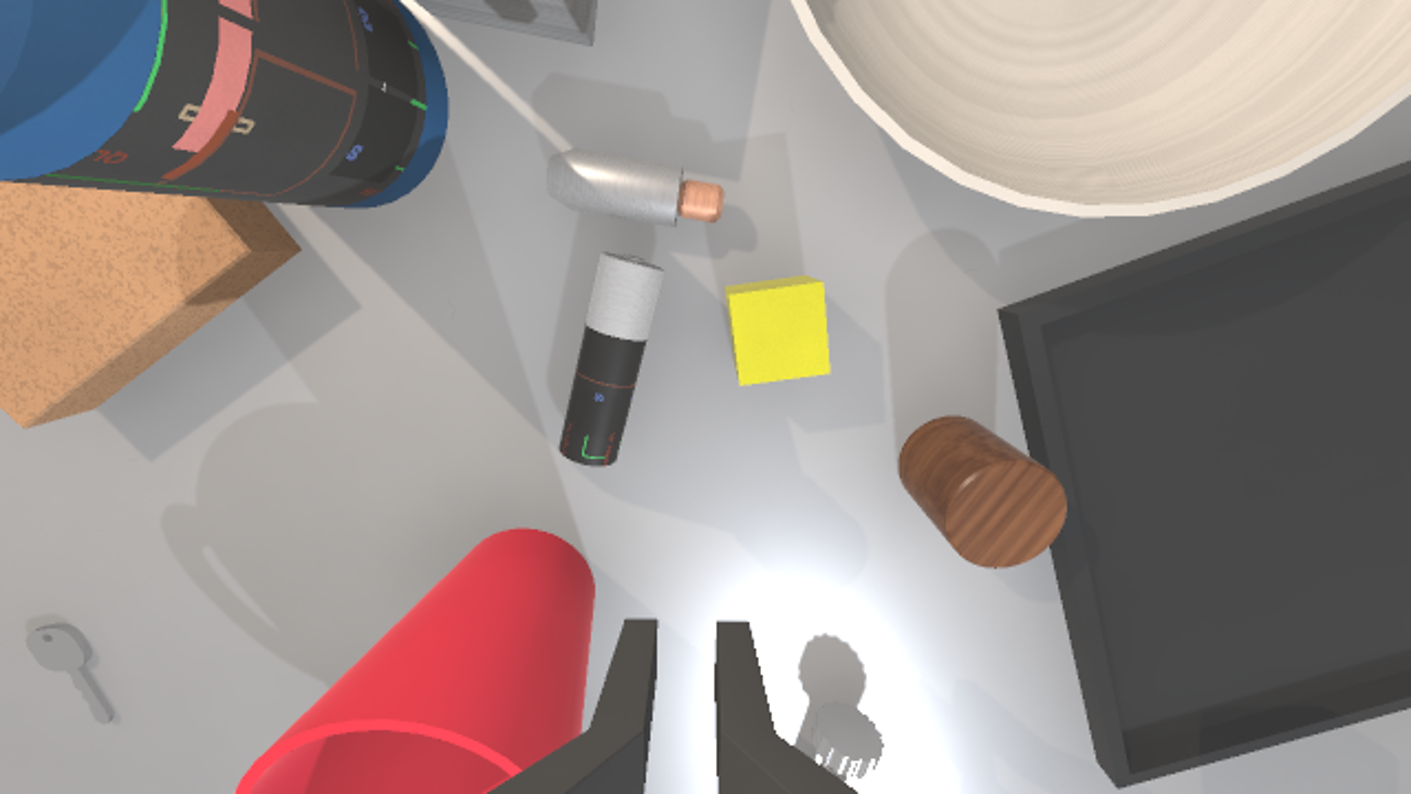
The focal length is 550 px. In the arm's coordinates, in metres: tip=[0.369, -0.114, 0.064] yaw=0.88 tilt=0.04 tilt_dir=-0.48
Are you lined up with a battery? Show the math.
Battery: pixel (609, 358)
Going straight down, the gripper lands at: (691, 460)
Offset right in the picture ≈ -0.027 m
Offset up in the picture ≈ 0.044 m
Picture right, in the arm's axes = (cos(yaw), sin(yaw)) = (cos(0.88), sin(0.88)) = (0.637, 0.771)
Picture up, in the arm's axes = (-sin(yaw), cos(yaw)) = (-0.771, 0.637)
Move = offset right × picture right + offset up × picture up = -0.027 × (0.637, 0.771) + 0.044 × (-0.771, 0.637) = (-0.051, 0.007) m
Goal = tip + move = (0.369, -0.114) + (-0.051, 0.007) = (0.318, -0.107) m
Distance to move = √((-0.051)² + 0.007²) = 0.051 m
Lined up (within 0.02 m)? 0.051 ≥ 0.02, so no
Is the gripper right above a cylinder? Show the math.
Cylinder: pixel (982, 492)
Going straight down, the gripper lands at: (691, 460)
Offset right in the picture ≈ 0.089 m
Offset up in the picture ≈ 0.011 m (as if seen from straight overhead; perspective puts the point's pixel below the landing spot)
Picture right, in the arm's axes = (cos(yaw), sin(yaw)) = (cos(0.88), sin(0.88)) = (0.637, 0.771)
Picture up, in the arm's axes = (-sin(yaw), cos(yaw)) = (-0.771, 0.637)
Move = offset right × picture right + offset up × picture up = 0.089 × (0.637, 0.771) + 0.011 × (-0.771, 0.637) = (0.048, 0.076) m
Goal = tip + move = (0.369, -0.114) + (0.048, 0.076) = (0.417, -0.038) m
Distance to move = √(0.048² + 0.076²) = 0.090 m
Lined up (within 0.02 m)? 0.090 ≥ 0.02, so no
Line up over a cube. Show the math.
Cube: pixel (779, 329)
Going straight down, the gripper lands at: (691, 460)
Offset right in the picture ≈ 0.025 m
Offset up in the picture ≈ 0.056 m
Picture right, in the arm's axes = (cos(yaw), sin(yaw)) = (cos(0.88), sin(0.88)) = (0.637, 0.771)
Picture up, in the arm's axes = (-sin(yaw), cos(yaw)) = (-0.771, 0.637)
Move = offset right × picture right + offset up × picture up = 0.025 × (0.637, 0.771) + 0.056 × (-0.771, 0.637) = (-0.027, 0.055) m
Goal = tip + move = (0.369, -0.114) + (-0.027, 0.055) = (0.342, -0.059) m
Distance to move = √((-0.027)² + 0.055²) = 0.061 m
Lined up before moving (within 0.02 m)? 0.061 ≥ 0.02, so no
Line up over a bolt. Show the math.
Bolt: pixel (847, 742)
Going straight down, the gripper lands at: (691, 460)
Offset right in the picture ≈ 0.067 m
Offset up in the picture ≈ -0.113 m
Picture right, in the arm's axes = (cos(yaw), sin(yaw)) = (cos(0.88), sin(0.88)) = (0.637, 0.771)
Picture up, in the arm's axes = (-sin(yaw), cos(yaw)) = (-0.771, 0.637)
Move = offset right × picture right + offset up × picture up = 0.067 × (0.637, 0.771) + (-0.113) × (-0.771, 0.637) = (0.130, -0.020) m
Goal = tip + move = (0.369, -0.114) + (0.130, -0.020) = (0.499, -0.134) m
Distance to move = √(0.130² + (-0.020)²) = 0.132 m
Lined up before moving (within 0.02 m)? 0.132 ≥ 0.02, so no
